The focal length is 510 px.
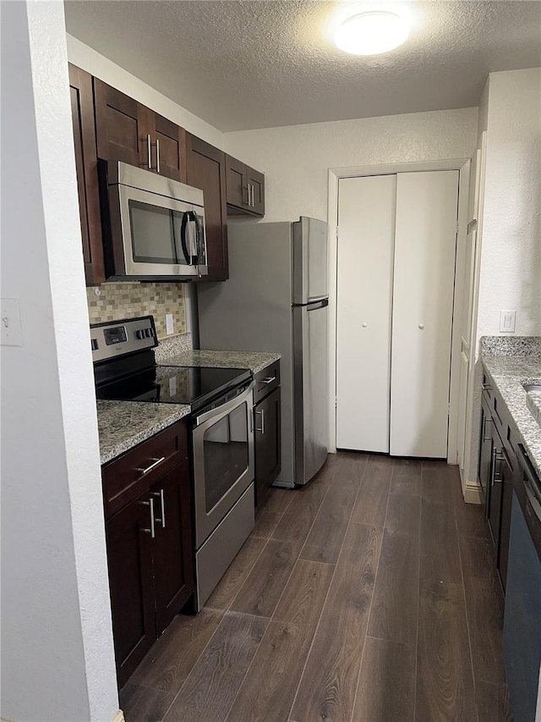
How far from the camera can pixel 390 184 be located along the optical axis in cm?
355

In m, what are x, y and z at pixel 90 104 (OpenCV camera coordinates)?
(-0.65, -0.93, 1.84)

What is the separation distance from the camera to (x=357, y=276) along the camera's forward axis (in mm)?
3719

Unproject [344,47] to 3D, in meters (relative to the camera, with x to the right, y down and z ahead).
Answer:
(0.32, -1.34, 2.17)

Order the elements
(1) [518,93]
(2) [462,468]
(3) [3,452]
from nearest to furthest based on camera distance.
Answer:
(3) [3,452]
(1) [518,93]
(2) [462,468]

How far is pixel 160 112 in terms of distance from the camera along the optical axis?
9.43 feet

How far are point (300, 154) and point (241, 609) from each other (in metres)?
2.95

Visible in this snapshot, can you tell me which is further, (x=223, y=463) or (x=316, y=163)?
(x=316, y=163)

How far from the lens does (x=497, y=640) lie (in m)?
1.92

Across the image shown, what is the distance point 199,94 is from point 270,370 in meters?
1.64

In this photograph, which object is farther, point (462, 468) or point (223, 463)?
point (462, 468)

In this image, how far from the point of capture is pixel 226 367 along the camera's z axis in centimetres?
271

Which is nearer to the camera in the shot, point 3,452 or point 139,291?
point 3,452

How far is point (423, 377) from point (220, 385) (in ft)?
6.29

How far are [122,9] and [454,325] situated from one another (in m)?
2.68

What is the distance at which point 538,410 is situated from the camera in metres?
1.73

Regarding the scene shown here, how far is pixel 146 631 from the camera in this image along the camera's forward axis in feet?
5.64

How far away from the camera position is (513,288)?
2822 mm

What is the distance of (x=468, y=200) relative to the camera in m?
3.36

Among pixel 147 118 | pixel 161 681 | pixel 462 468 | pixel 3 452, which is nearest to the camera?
pixel 3 452

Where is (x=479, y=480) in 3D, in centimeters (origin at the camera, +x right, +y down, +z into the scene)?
(119, 68, 289)

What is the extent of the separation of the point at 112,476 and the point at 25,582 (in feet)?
1.17

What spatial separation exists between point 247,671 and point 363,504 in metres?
1.46
